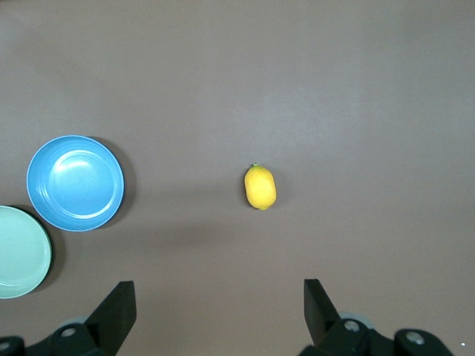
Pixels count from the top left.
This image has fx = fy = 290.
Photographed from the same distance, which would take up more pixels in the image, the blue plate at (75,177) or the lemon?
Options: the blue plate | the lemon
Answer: the blue plate
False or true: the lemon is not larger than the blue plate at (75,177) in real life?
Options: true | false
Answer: true
